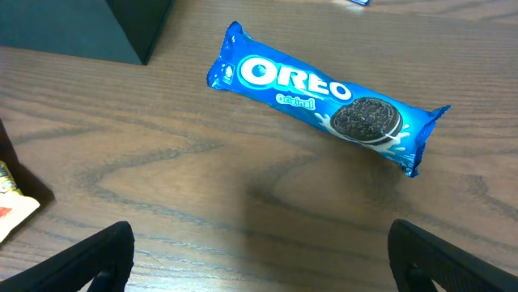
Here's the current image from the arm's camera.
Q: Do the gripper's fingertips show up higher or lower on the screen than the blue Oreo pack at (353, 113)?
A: The gripper's fingertips are lower in the picture.
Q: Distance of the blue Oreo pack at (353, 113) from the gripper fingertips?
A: I estimate 13.0 cm.
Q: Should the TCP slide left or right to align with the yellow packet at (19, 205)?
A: Left, that's it.
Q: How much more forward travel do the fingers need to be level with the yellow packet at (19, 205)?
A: 7.8 cm more.
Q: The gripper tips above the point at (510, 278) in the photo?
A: Yes.
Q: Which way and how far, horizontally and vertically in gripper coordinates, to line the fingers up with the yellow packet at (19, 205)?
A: The gripper should go 17.1 cm left and 4.6 cm down.
